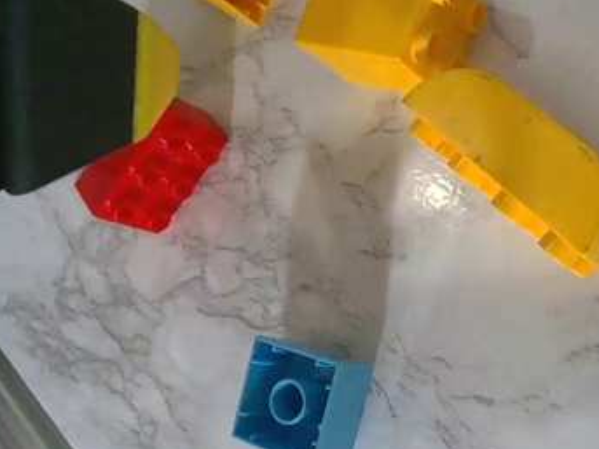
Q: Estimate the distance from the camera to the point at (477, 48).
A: ~20.8 cm.
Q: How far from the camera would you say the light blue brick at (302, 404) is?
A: ~20.2 cm.
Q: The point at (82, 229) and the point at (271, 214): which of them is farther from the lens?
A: The point at (82, 229).
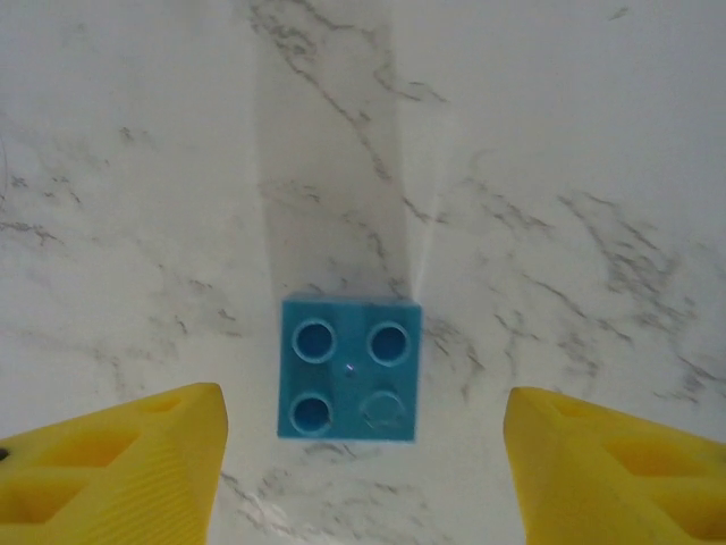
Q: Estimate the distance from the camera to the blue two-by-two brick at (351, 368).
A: ~9.9 cm.
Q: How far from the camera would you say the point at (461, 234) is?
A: ~11.9 cm.
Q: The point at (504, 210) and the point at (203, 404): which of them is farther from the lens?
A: The point at (504, 210).
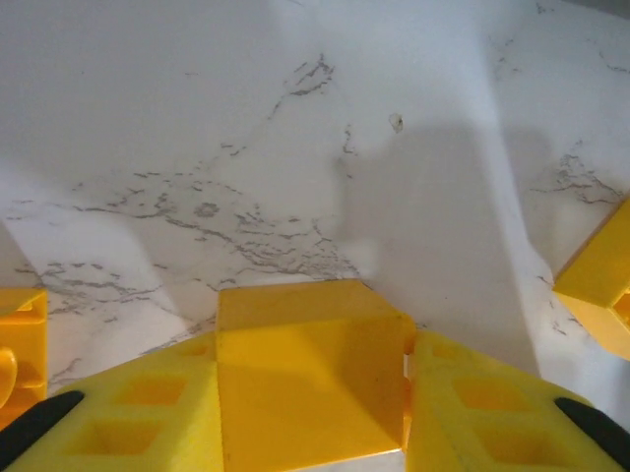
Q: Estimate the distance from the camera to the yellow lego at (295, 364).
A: ~7.9 cm.
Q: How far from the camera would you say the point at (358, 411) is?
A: ~8.2 cm.
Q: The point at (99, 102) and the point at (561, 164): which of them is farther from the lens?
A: The point at (561, 164).
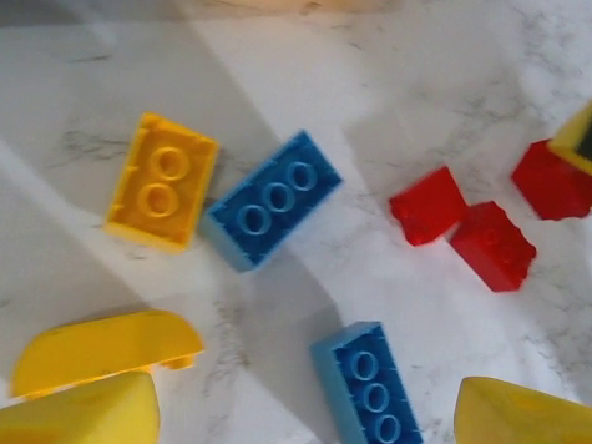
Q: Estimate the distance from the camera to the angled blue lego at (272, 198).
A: ~21.8 cm.
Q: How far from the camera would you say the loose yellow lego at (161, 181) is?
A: ~19.4 cm.
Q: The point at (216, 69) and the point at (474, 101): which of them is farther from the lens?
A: The point at (474, 101).
